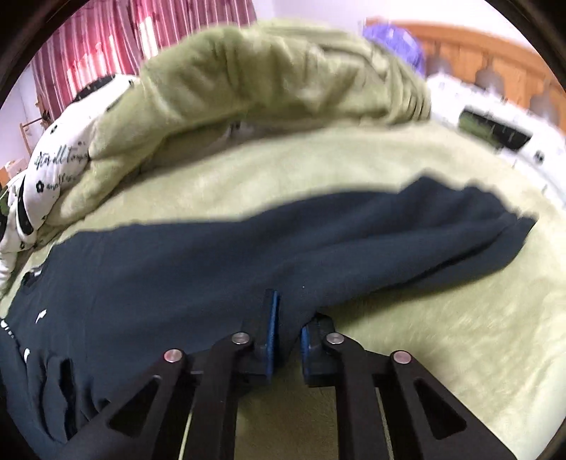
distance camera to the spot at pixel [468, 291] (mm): 117
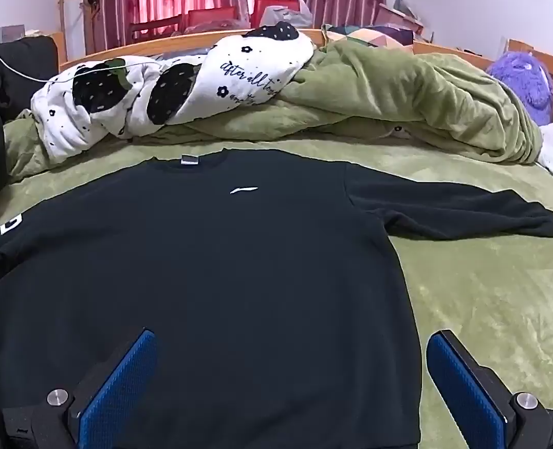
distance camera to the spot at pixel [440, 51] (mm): 1012
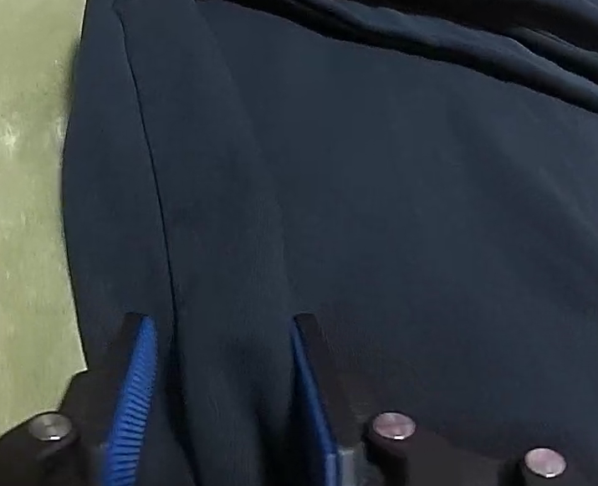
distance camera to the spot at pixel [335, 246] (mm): 146
